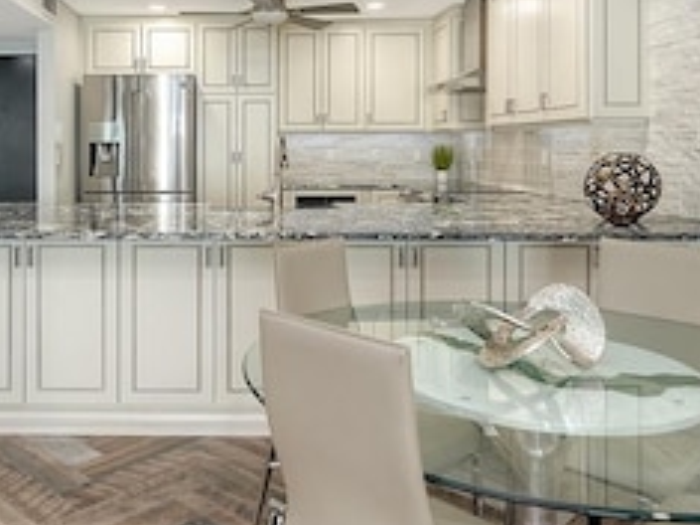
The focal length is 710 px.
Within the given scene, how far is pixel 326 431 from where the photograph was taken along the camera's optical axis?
1.30 m

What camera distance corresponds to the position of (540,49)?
400 centimetres

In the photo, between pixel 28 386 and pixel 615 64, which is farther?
pixel 615 64

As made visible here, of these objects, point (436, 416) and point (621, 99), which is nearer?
point (436, 416)

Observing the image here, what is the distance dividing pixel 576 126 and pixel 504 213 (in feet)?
2.45

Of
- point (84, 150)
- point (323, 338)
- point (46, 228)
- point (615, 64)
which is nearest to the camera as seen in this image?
point (323, 338)

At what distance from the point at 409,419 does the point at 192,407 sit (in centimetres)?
210

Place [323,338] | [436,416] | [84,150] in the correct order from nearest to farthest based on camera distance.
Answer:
[323,338] → [436,416] → [84,150]

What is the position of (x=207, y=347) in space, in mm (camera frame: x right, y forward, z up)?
(-656, 3107, -363)

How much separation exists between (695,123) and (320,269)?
1971mm

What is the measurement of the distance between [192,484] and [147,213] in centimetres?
147

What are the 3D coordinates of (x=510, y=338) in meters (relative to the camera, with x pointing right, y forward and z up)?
(0.35, 1.82, -0.17)

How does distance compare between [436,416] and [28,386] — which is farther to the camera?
[28,386]

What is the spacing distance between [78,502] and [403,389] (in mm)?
1763

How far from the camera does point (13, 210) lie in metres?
3.51

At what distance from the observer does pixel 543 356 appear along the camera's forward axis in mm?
1942

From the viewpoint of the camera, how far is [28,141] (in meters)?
5.30

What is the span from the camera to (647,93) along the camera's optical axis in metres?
3.67

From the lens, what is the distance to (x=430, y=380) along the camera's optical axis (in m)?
1.75

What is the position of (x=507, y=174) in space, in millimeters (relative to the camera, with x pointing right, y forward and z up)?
(1014, 5200, 639)

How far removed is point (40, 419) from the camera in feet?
9.79

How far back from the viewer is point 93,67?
17.5 ft

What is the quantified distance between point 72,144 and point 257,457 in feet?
11.0
